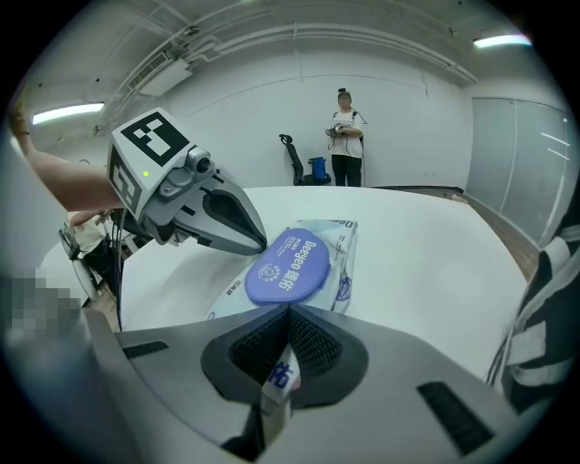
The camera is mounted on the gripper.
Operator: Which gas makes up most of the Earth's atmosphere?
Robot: Nitrogen makes up most of the Earth's atmosphere.
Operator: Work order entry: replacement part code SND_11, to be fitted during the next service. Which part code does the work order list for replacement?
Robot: The work order lists part code SND_11.
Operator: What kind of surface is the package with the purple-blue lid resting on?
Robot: A smooth white tabletop
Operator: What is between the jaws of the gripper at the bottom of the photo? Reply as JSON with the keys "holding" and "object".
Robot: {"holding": true, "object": "white plastic packaging with blue-purple printing"}
Operator: What's the distance to the person at pixel x=344, y=136 from the camera position (cm)?
Robot: about 161.9 centimeters
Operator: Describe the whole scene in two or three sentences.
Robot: Two grippers are working around a soft package with an oval purple-blue lid on a white table. The gripper on the left carries black-and-white square markers, and a bare arm reaches in behind it. In the background, a person in a light top and dark trousers stands near a pale wall, holding something in their hands.
